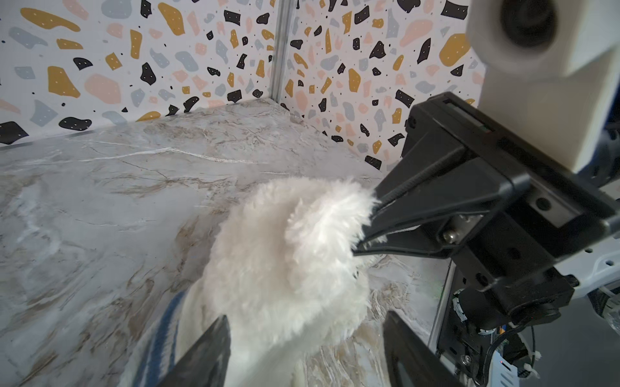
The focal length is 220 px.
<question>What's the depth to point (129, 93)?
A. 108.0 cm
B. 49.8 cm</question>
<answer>B. 49.8 cm</answer>
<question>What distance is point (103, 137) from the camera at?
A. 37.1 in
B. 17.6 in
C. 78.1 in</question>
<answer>B. 17.6 in</answer>
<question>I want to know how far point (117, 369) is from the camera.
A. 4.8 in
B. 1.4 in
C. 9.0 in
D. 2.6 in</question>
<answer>C. 9.0 in</answer>
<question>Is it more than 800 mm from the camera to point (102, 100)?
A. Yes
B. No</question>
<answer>B. No</answer>
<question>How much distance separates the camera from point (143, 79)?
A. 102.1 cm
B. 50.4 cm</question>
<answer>B. 50.4 cm</answer>
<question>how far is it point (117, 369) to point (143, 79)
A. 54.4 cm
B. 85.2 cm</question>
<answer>A. 54.4 cm</answer>
